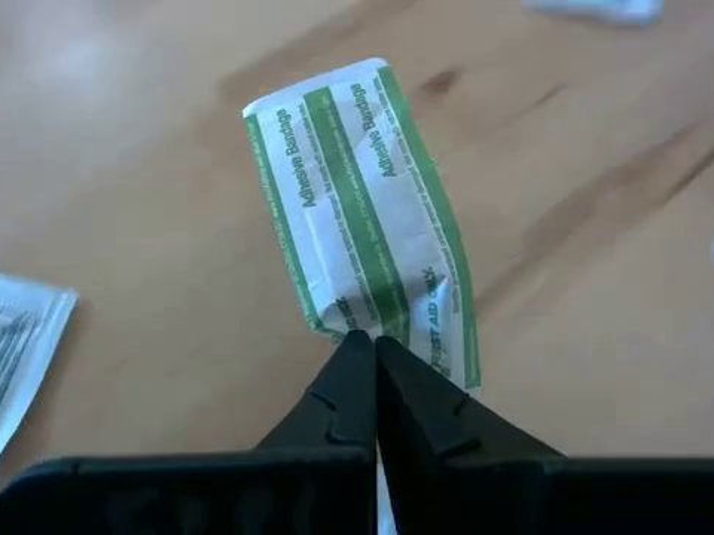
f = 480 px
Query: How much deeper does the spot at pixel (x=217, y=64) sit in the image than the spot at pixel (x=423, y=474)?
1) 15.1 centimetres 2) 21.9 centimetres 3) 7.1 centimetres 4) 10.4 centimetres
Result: 4)
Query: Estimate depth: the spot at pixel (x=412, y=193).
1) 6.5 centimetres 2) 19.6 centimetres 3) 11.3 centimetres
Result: 3)
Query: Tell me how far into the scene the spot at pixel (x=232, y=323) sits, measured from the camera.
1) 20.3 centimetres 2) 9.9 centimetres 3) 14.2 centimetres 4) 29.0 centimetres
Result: 3)
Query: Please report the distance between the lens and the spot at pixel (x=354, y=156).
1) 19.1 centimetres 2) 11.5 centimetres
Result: 2)
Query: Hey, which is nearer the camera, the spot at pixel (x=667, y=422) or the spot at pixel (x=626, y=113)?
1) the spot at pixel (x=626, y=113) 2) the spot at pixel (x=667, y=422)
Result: 2)
